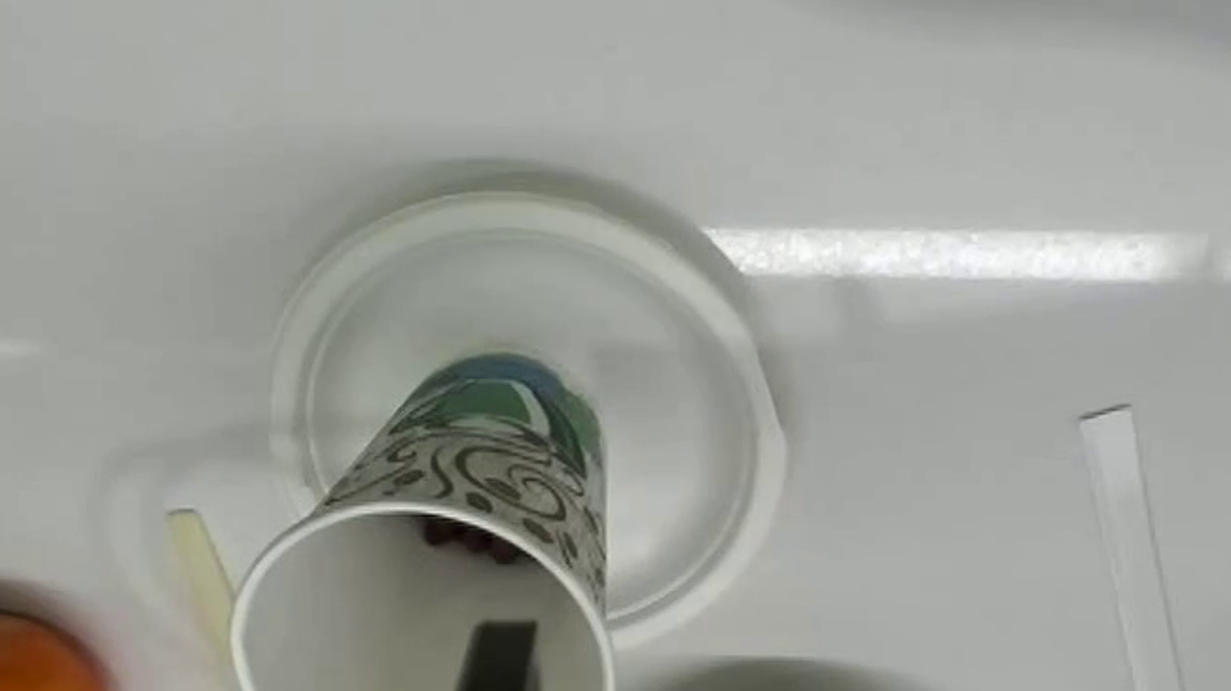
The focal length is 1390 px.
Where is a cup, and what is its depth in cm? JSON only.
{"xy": [398, 553], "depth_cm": 39.6}
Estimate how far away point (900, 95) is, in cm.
35.4
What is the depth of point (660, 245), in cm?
37.3
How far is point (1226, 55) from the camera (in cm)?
34.2
